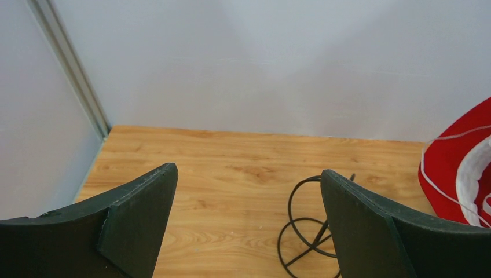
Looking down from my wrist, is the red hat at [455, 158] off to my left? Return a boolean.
False
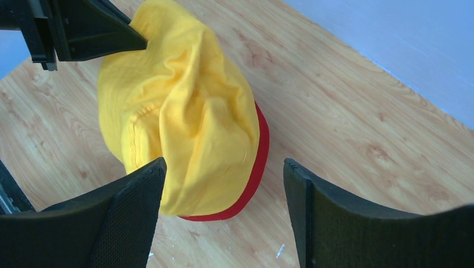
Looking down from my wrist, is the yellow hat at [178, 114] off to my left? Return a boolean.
True
